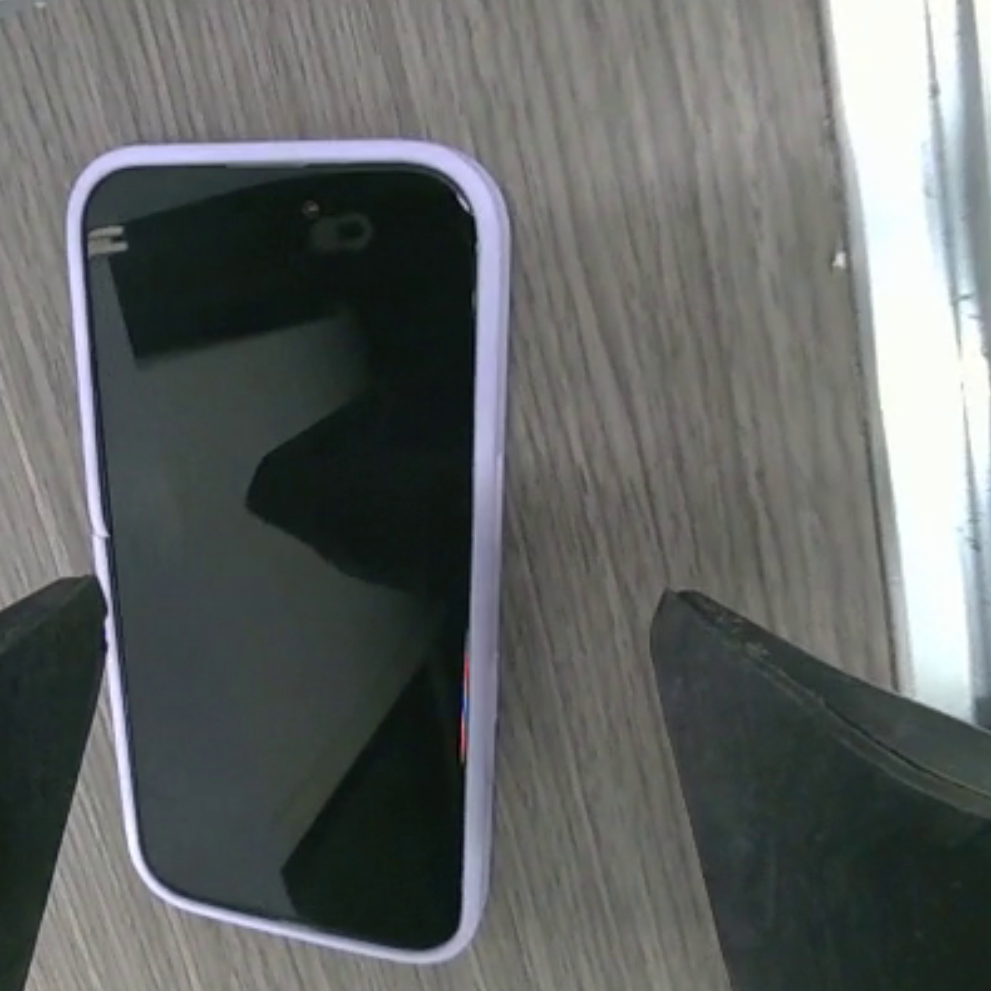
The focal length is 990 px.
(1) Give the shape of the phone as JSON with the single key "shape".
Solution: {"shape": "rounded rectangle"}
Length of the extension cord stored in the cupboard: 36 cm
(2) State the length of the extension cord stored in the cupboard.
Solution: 36 cm
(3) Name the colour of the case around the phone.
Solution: Light purple
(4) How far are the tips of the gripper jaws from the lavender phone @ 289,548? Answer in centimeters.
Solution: 3.4 centimeters
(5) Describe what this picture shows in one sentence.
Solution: A phone in a light purple case lies screen-up on a grey wood-grain surface between two dark gripper fingers, with a bright, shiny strip along the right edge.
